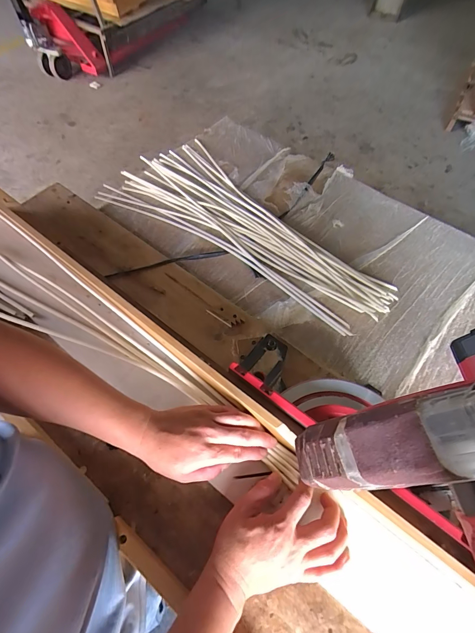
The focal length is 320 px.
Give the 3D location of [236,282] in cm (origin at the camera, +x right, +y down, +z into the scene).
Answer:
(-0.2, -7.8, 73.1)

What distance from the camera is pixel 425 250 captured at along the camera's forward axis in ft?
2.591

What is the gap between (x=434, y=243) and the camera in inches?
31.50

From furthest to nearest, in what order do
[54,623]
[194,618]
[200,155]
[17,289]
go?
[200,155] → [17,289] → [194,618] → [54,623]

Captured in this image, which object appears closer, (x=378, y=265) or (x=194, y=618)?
(x=194, y=618)

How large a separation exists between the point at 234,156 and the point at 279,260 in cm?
39.6

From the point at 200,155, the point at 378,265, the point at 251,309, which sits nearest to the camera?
the point at 251,309

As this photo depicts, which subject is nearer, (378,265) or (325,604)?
(325,604)

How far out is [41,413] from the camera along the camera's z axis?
1.112 feet

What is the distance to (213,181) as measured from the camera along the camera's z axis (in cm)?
87.4

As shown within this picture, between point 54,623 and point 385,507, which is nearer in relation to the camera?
point 54,623

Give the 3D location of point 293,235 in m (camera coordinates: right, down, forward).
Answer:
(0.138, -0.199, 0.775)

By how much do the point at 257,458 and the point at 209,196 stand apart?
2.216ft

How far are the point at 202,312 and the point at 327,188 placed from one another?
1.764 ft

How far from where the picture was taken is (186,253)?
75.8 cm

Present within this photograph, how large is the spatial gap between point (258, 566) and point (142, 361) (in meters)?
0.295

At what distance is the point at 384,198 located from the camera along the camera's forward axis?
0.882m

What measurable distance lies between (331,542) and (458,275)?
67.6 cm

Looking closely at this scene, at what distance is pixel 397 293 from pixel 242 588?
2.043 ft

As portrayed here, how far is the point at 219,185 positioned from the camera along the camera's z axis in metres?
0.874

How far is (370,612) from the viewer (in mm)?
363

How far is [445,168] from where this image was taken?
79.22 inches

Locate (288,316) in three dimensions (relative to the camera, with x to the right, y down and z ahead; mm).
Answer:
(110, 0, 682)
